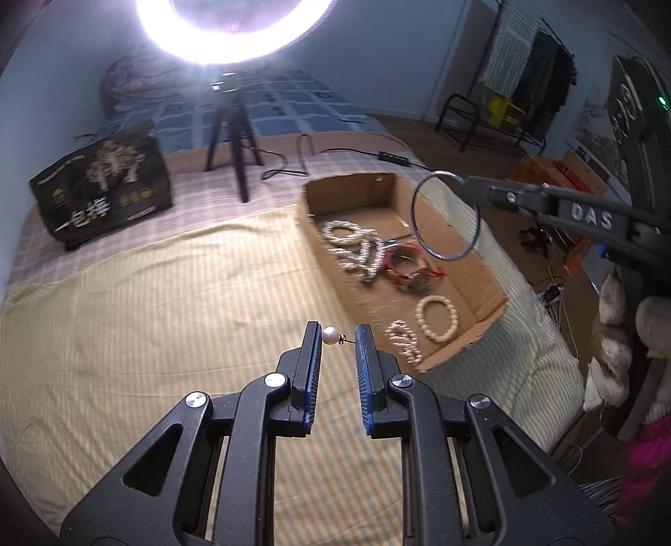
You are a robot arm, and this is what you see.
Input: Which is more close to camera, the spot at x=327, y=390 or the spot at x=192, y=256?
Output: The spot at x=327, y=390.
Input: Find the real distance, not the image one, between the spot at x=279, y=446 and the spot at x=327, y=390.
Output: 0.074 meters.
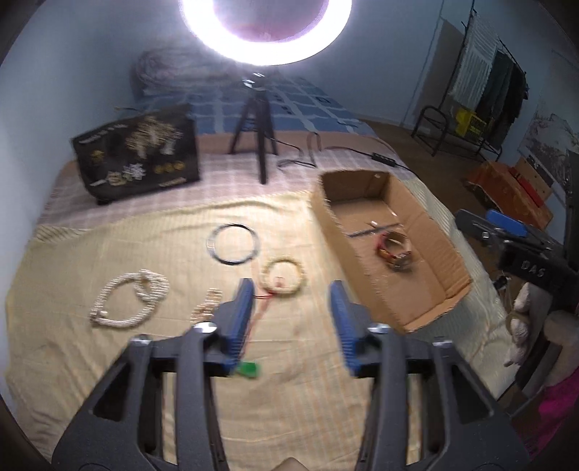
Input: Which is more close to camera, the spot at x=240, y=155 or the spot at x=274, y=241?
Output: The spot at x=274, y=241.
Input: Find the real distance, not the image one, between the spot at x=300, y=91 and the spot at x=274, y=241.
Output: 1.013 meters.
